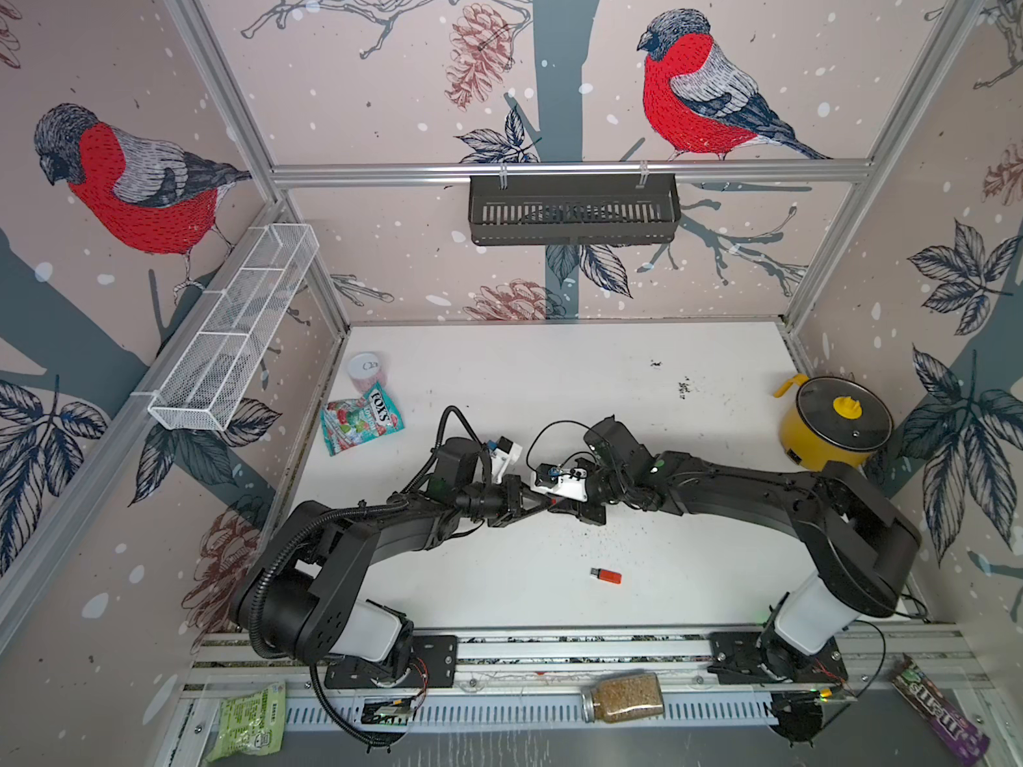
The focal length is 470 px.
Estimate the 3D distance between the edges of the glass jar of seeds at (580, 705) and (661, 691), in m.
0.12
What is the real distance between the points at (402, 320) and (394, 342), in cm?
8.1
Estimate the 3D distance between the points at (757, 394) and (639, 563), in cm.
49.1
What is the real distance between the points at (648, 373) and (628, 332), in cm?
15.7
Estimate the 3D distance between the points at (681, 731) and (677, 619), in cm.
15.0
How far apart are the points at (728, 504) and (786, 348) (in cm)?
78.4
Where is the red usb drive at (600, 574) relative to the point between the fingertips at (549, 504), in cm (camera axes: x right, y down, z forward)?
9.0, 12.0, -1.1
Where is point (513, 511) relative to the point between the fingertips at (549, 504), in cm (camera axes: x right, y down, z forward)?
-5.8, -1.3, -8.7
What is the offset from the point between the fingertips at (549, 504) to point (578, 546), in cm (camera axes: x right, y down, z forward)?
5.4, 8.6, 2.8
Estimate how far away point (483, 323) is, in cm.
127.0
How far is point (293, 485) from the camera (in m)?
1.00
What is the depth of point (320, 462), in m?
0.99
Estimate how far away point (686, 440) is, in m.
1.03
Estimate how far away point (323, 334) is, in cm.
121.1
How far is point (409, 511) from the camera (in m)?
0.61
